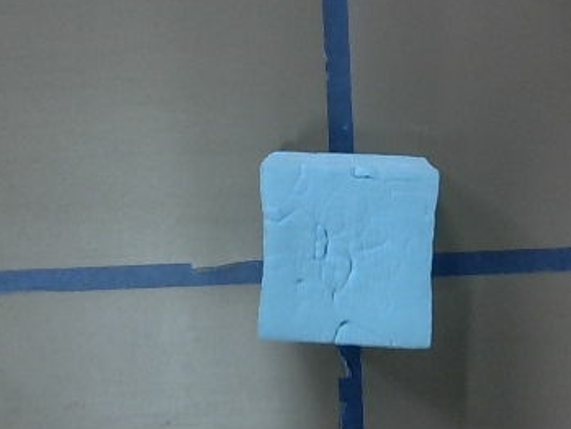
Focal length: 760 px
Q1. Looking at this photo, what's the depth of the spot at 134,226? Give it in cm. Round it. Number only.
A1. 32

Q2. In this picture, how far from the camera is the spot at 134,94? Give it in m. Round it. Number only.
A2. 0.31

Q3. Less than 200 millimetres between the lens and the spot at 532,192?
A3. No.

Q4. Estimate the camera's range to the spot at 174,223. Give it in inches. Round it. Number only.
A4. 12

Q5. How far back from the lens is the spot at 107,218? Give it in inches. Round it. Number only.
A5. 12

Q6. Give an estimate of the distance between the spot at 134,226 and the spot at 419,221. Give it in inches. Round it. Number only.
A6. 5

